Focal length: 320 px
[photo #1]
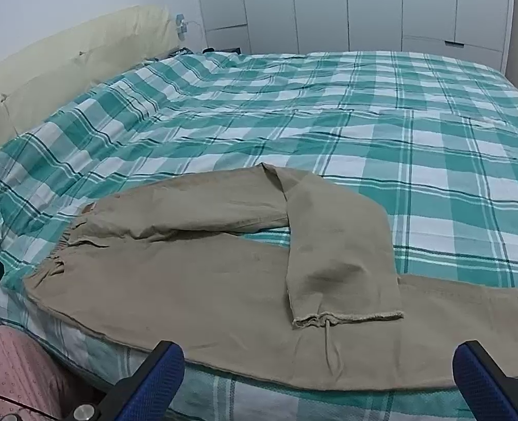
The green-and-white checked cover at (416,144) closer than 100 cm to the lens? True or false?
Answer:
True.
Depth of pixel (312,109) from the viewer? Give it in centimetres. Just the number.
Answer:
94.3
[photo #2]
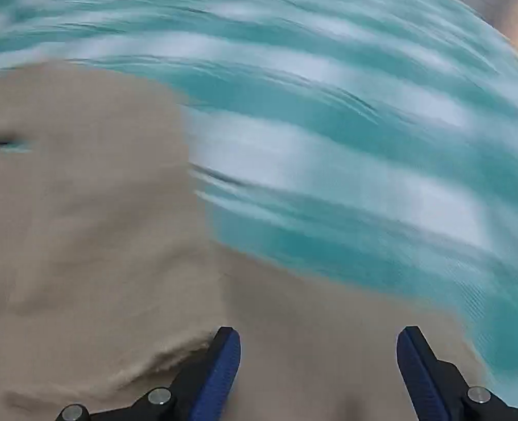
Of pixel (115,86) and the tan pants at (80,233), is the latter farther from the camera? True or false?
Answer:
False.
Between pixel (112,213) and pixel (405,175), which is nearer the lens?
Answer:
pixel (112,213)
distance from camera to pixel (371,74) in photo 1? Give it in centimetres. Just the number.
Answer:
116.1
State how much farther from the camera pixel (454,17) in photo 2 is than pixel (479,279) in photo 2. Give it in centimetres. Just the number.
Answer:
43.6
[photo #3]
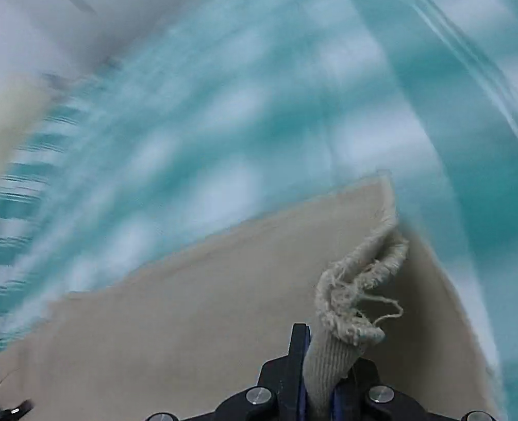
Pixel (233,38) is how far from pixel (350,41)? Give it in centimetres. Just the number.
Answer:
35.1
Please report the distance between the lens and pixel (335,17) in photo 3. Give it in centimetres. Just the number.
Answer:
44.5
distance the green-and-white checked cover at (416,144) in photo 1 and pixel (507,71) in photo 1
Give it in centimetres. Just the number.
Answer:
209.4
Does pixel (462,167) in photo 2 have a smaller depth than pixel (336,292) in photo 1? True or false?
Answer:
True.
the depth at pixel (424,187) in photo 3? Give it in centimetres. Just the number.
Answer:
21.1
